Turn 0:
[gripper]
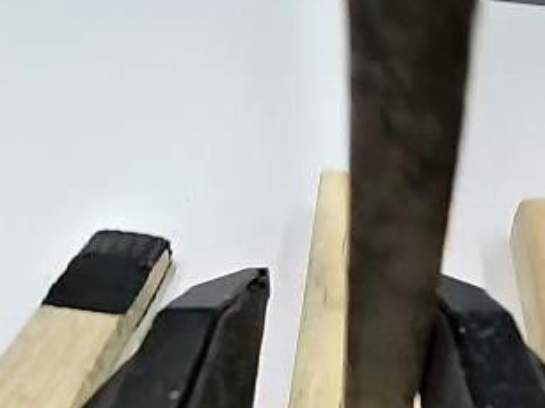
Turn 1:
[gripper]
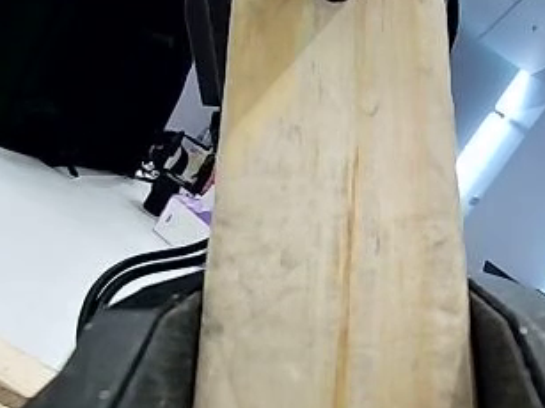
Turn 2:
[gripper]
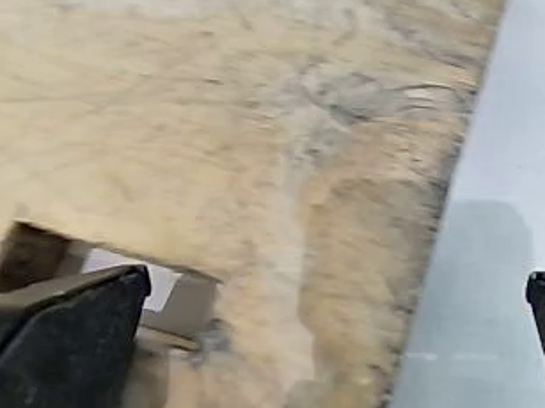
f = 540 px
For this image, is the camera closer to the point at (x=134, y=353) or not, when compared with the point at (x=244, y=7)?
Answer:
yep
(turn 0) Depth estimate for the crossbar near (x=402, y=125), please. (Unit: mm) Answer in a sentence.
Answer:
It's roughly 51 mm from the lens.
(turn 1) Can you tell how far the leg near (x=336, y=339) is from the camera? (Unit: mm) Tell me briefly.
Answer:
Somewhere near 76 mm.
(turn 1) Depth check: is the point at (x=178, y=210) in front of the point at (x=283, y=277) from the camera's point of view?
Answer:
nope
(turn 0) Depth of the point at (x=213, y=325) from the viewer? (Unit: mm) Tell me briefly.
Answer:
About 75 mm.
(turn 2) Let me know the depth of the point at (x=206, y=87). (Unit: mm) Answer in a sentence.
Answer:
It's about 111 mm away.
